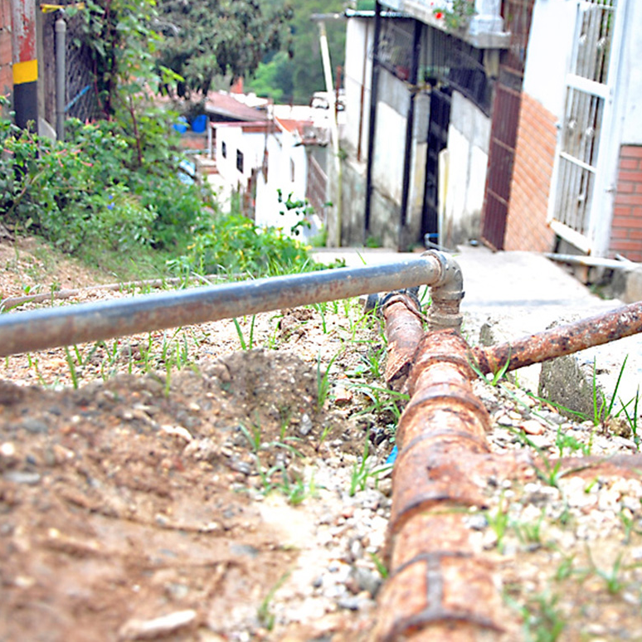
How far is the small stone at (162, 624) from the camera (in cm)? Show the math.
Edges: (118, 632), (197, 618)
Physical size ≈ 14.1 cm
Size in the image = √((197 − 118)² + (632 − 618)²) = 80 px
Focal length ≈ 830 px
Depth = focal length × physical size ÷ size in the image = 830 × 14.1 ÷ 80 = 146.3 cm
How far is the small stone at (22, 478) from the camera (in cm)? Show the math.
Edges: (4, 475), (40, 480)
Physical size ≈ 7.0 cm
Size in the image = √((40 − 4)² + (480 − 475)²) = 36 px
Depth = focal length × physical size ÷ size in the image = 830 × 7.0 ÷ 36 = 161.4 cm
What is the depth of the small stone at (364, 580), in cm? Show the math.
Edges: (350, 571), (379, 588)
Physical size ≈ 7.2 cm
Size in the image = √((379 − 350)² + (588 − 571)²) = 34 px
Depth = focal length × physical size ÷ size in the image = 830 × 7.2 ÷ 34 = 175.8 cm
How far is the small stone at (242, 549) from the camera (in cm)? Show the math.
Edges: (229, 547), (258, 552)
Physical size ≈ 6.5 cm
Size in the image = √((258 − 229)² + (552 − 547)²) = 29 px
Depth = focal length × physical size ÷ size in the image = 830 × 6.5 ÷ 29 = 186.0 cm
